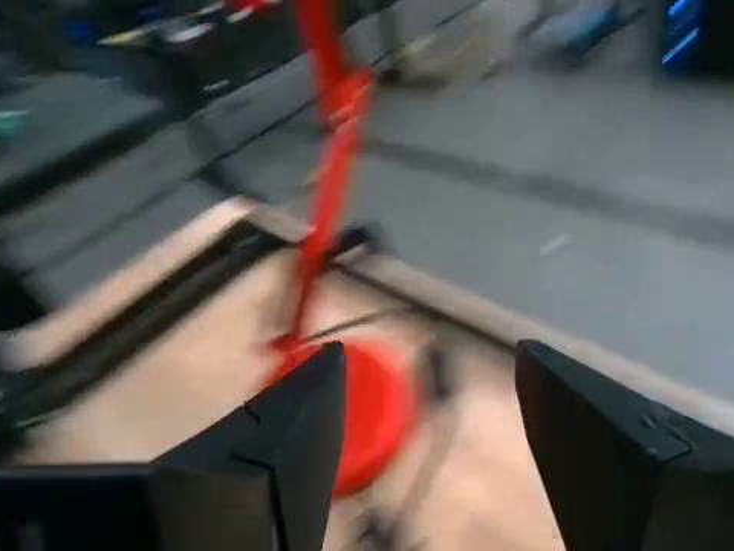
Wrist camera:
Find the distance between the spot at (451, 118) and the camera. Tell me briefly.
About 9 ft.
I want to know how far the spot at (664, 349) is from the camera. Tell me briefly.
Depth: 5 ft.
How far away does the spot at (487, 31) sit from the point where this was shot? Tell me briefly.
Somewhere near 11 ft.
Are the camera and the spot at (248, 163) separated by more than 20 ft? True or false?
False
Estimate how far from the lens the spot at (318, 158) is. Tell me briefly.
Roughly 9 ft from the viewpoint.
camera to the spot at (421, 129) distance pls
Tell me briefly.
That's 9 ft.
